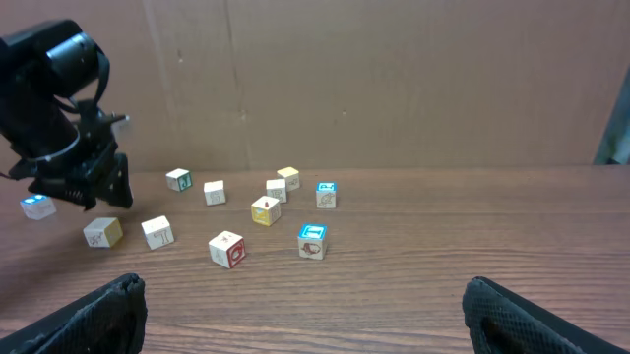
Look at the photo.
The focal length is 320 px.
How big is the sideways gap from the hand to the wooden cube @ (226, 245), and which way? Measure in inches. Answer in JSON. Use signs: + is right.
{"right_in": -4.0}
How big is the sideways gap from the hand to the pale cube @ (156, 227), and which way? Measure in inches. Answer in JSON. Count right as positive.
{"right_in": -8.3}
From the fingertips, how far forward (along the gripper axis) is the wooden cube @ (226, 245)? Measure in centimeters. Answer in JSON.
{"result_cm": 23.8}
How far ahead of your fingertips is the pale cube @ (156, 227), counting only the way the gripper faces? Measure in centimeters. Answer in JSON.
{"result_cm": 28.3}
